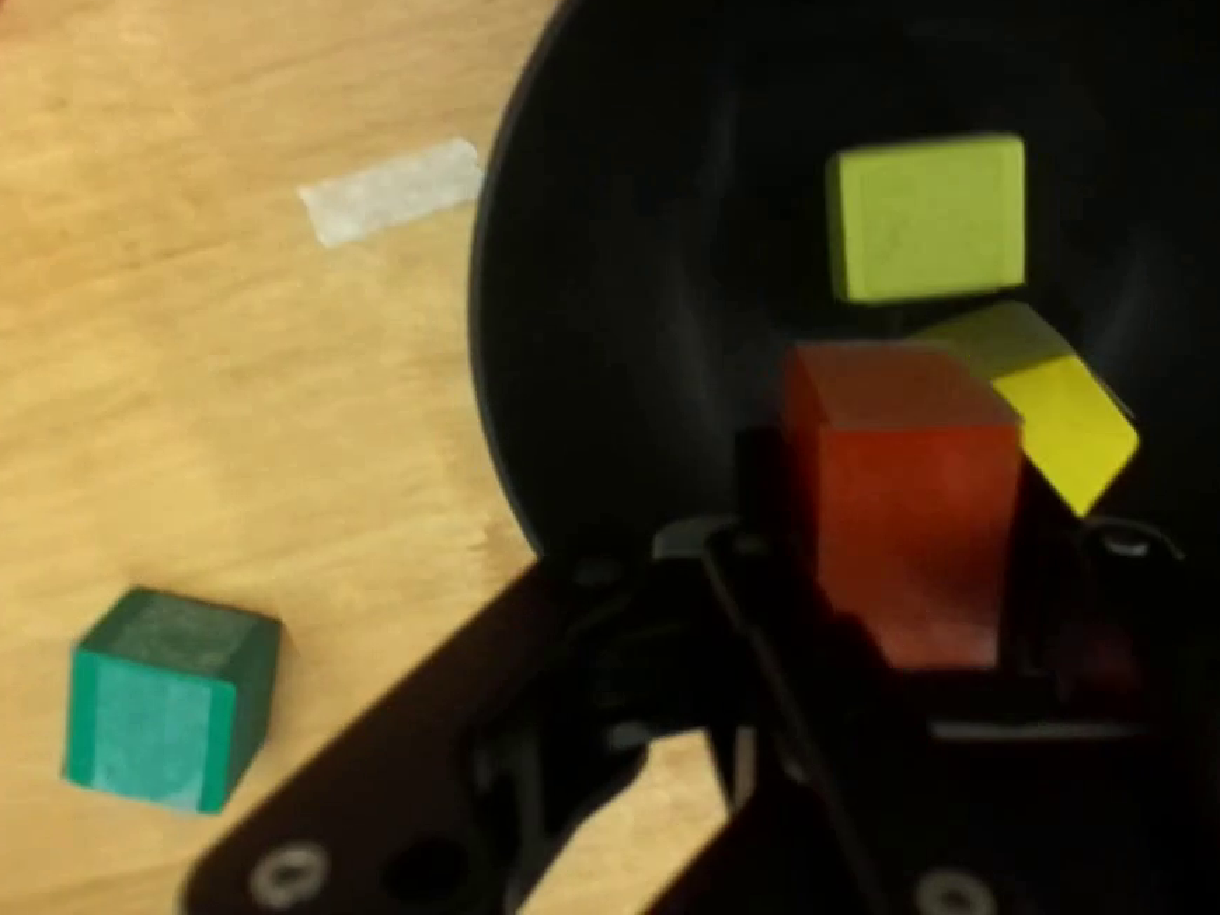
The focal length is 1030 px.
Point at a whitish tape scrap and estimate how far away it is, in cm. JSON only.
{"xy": [394, 189], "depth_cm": 22.2}
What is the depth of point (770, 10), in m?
0.195
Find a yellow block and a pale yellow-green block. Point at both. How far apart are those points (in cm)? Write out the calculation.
Yellow block: at (1077, 428), depth ≈ 19.2 cm
Pale yellow-green block: at (931, 223), depth ≈ 18.9 cm
Gap in the image plane ≈ 4.7 cm
Depth gap = 19.2 - 18.9 = 0.3 cm
Straight-line distance = √(gap in the image plane² + depth gap²) = √(4.7² + 0.3²) = 4.7 cm
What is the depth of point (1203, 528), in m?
0.212
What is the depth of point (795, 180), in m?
0.217
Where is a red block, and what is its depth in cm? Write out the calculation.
Position in the image: (920, 537)
Opposite edges: (801, 510), (1020, 506)
Span in the image = √((1020 - 801)² + (510 - 506)²) = 219 px
Real span ≈ 3.0 cm
Depth = focal length · real span / span in the image = 1030 · 3.0 / 219 = 14.1 cm
